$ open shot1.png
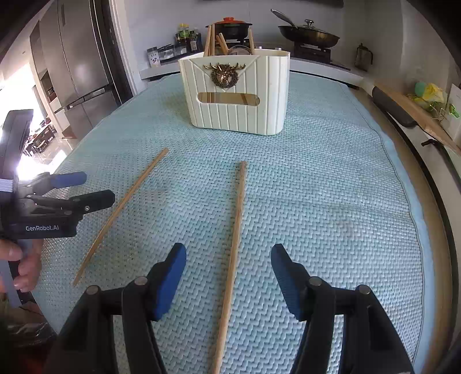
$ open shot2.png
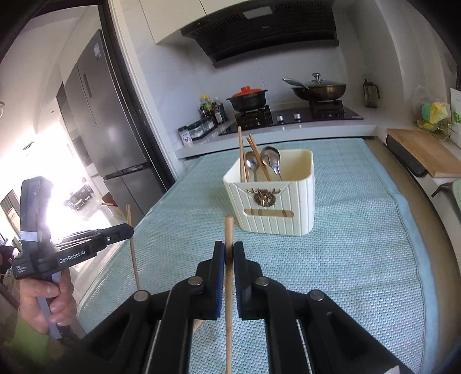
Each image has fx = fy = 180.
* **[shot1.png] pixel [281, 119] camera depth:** 24.2 cm
